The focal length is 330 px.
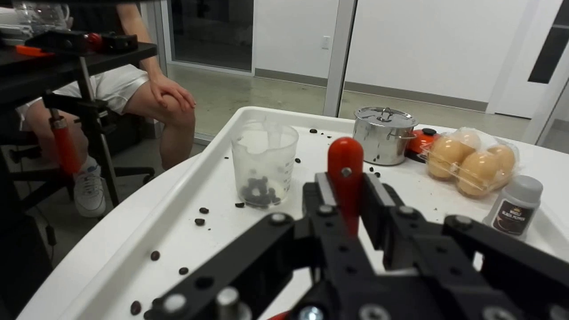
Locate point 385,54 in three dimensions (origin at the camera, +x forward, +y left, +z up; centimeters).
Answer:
(282.9, -88.2, 91.9)

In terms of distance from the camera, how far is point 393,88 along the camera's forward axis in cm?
293.9

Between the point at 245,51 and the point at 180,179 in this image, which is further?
the point at 245,51

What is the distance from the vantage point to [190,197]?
0.392 m

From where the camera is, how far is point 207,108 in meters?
2.405

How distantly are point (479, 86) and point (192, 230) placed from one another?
3029 millimetres

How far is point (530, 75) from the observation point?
2599mm

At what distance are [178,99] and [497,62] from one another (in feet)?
8.637

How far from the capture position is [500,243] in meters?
0.109

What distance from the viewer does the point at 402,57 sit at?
2800mm

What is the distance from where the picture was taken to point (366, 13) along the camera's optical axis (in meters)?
2.728

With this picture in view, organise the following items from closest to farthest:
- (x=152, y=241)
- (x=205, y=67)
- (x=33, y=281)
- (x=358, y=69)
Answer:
(x=152, y=241) < (x=33, y=281) < (x=358, y=69) < (x=205, y=67)

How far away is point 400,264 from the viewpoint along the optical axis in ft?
0.375

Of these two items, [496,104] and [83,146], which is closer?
[83,146]

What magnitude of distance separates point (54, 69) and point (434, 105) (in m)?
2.989

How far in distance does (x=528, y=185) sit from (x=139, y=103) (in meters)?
1.108

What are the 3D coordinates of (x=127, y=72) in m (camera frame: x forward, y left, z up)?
(1.155, 0.554, 0.310)

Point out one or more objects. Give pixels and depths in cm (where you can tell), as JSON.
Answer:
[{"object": "bowl", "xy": [278, 316]}, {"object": "spoon", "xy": [345, 155], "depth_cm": 16.3}]
